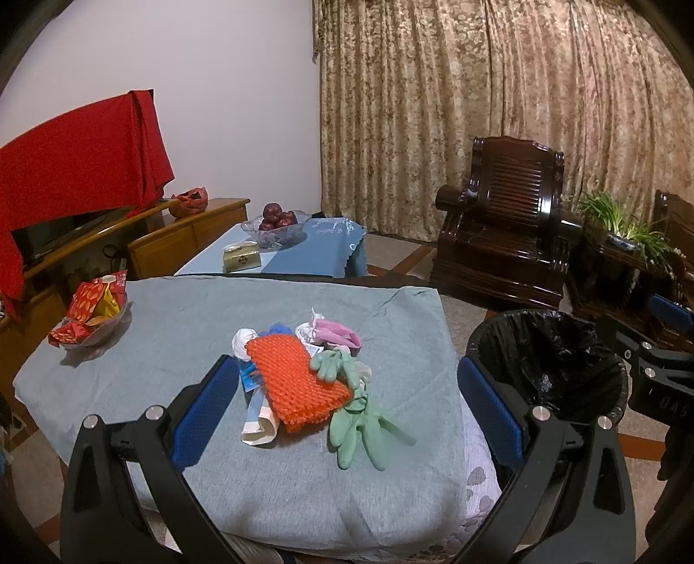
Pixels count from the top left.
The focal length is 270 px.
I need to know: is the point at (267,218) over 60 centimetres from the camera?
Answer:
Yes.
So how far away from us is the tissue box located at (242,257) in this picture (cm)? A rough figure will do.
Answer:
76
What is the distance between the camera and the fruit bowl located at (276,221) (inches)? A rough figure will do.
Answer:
36
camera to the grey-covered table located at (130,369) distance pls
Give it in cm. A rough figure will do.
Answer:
40
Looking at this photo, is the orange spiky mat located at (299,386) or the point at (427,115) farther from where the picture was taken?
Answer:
point at (427,115)
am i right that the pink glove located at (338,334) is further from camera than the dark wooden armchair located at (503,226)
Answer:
No.
